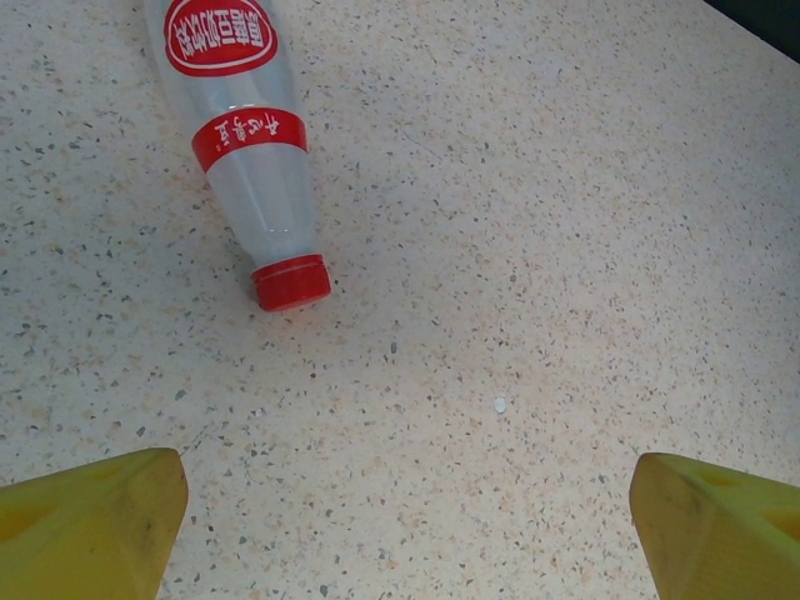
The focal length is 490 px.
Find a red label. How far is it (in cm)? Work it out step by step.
Position in the image: (218, 38)
Edge pixels: (165, 38), (276, 38)
Size in the image = 276 − 165 = 111 px
Physical size ≈ 4.1 cm
Depth = focal length × physical size ÷ size in the image = 490 × 4.1 ÷ 111 = 18.1 cm
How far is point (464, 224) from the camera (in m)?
0.269
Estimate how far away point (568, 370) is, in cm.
27.0
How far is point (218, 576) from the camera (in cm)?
17.9
